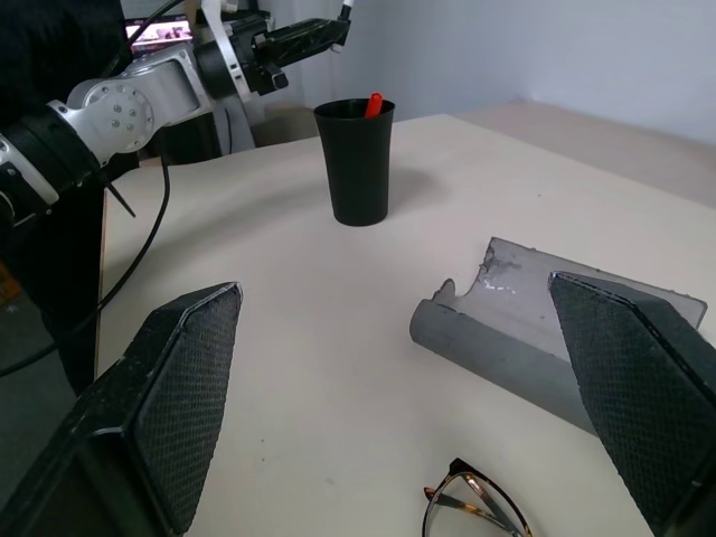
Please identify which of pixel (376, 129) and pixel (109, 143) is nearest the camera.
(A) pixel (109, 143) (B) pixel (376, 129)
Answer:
A
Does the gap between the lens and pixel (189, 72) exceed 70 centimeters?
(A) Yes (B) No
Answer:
B
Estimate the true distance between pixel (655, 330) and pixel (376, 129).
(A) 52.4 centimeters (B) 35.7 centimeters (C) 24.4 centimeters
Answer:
B
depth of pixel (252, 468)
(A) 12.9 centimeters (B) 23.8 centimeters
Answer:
B
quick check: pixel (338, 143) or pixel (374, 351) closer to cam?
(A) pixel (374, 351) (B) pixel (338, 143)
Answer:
A
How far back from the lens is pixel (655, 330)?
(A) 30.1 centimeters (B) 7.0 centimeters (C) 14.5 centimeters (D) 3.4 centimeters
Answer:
B
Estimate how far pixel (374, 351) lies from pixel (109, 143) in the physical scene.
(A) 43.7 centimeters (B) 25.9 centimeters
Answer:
B
